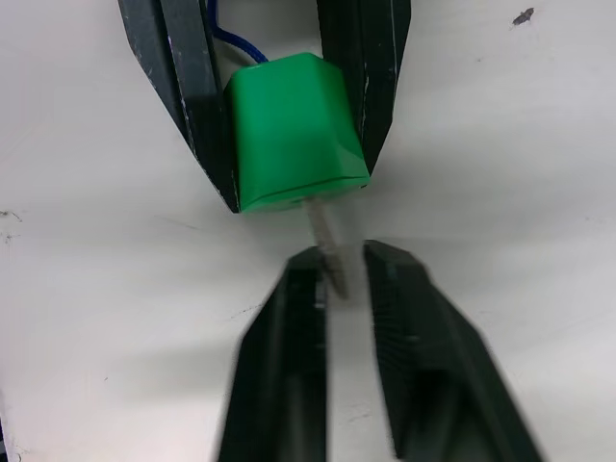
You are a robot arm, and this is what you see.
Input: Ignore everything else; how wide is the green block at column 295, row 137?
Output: ~0.027 meters
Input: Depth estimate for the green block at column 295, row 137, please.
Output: ~0.080 meters
